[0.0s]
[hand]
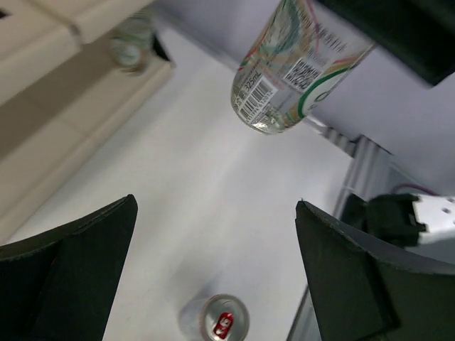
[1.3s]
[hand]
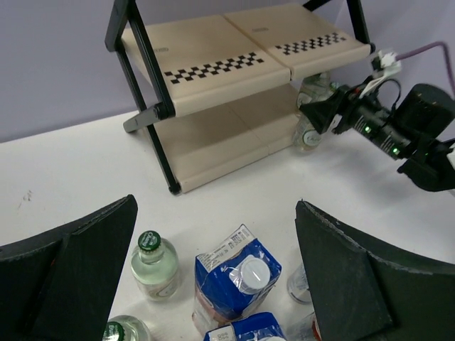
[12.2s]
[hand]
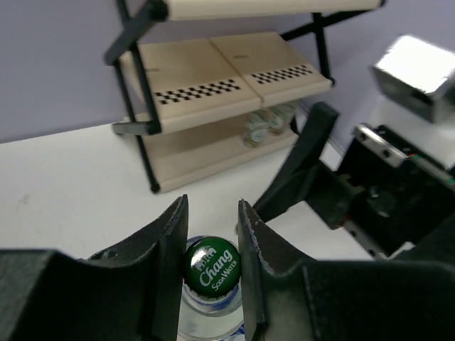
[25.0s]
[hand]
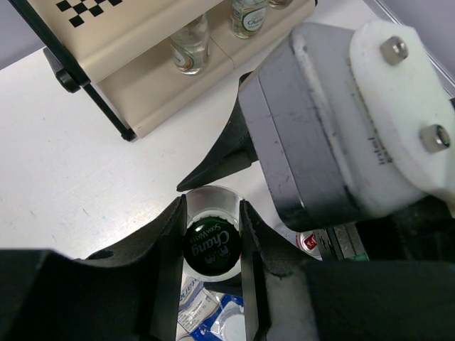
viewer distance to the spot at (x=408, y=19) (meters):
0.641
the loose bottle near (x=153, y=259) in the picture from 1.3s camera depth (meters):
0.346
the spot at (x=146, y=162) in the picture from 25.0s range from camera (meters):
0.505
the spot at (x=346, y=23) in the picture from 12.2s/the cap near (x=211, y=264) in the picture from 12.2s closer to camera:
cap near (x=211, y=264) in the picture from 12.2s
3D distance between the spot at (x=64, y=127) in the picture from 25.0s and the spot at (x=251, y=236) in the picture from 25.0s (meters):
0.520
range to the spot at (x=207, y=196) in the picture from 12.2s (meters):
0.694
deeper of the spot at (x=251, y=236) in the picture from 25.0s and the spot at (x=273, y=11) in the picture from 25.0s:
spot at (x=273, y=11) in the picture from 25.0s
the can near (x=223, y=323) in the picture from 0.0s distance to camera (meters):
0.279
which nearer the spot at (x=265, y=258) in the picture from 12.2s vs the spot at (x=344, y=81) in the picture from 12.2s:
spot at (x=265, y=258) in the picture from 12.2s
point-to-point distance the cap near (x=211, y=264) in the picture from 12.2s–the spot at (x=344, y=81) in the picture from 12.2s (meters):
0.933
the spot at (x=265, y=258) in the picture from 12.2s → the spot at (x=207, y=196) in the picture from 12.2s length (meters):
0.625
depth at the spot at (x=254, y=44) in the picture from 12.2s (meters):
0.737
